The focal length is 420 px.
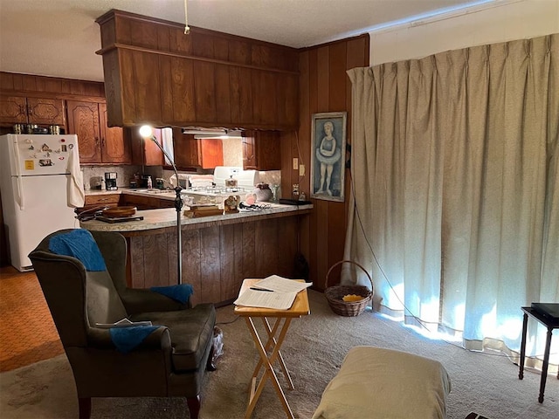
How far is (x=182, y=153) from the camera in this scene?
5410 mm

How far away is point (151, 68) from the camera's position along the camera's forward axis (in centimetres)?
326

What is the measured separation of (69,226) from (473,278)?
476cm

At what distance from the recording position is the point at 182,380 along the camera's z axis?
7.09 feet

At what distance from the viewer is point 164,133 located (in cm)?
616

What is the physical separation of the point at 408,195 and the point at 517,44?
1258mm

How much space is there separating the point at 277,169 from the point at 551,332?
2908 mm

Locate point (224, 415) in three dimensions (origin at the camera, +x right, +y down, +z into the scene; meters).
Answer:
(-0.30, 1.14, 2.30)

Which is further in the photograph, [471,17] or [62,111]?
[62,111]

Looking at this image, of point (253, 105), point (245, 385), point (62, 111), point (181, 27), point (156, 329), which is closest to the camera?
point (156, 329)

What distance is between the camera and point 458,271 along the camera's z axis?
10.2 ft

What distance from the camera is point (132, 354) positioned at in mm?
2127

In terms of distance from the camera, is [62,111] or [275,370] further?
[62,111]

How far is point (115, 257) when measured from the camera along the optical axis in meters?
2.71

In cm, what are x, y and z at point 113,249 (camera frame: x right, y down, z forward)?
(-109, 26, 272)

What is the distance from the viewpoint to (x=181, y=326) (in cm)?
242

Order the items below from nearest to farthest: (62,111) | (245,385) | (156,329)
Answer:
(156,329) → (245,385) → (62,111)

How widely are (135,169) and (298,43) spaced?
409 cm

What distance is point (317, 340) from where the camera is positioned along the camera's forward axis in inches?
125

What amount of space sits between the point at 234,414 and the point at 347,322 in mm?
1464

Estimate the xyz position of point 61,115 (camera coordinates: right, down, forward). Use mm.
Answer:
(-2981, -1284, 5699)

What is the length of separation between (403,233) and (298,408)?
5.54ft

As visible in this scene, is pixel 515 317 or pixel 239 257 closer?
pixel 515 317
